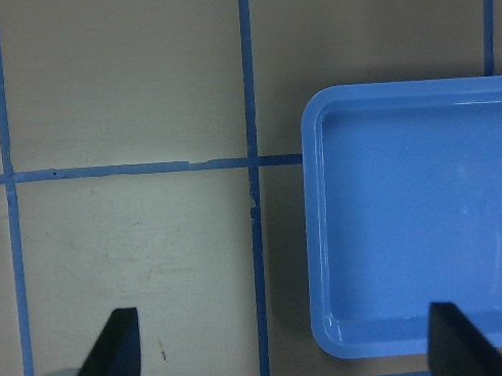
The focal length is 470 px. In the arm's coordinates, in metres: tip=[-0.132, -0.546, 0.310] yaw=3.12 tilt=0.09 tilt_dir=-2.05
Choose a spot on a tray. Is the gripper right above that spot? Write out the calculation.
Tray: pixel (437, 179)
Spot straight below the gripper: (246, 192)
Offset right in the image ≈ 0.192 m
Offset up in the image ≈ 0.008 m
Image right, in the arm's axes = (cos(yaw), sin(yaw)) = (cos(3.12), sin(3.12)) = (-1.000, 0.022)
Image up, in the arm's axes = (-sin(yaw), cos(yaw)) = (-0.022, -1.000)
Move = offset right × image right + offset up × image up = 0.192 × (-1.000, 0.022) + 0.008 × (-0.022, -1.000) = (-0.192, -0.004) m
Goal = tip + move = (-0.132, -0.546) + (-0.192, -0.004) = (-0.324, -0.550) m
Length of the move = √((-0.192)² + (-0.004)²) = 0.192 m
Lined up (within 0.02 m)? 0.192 ≥ 0.02, so no
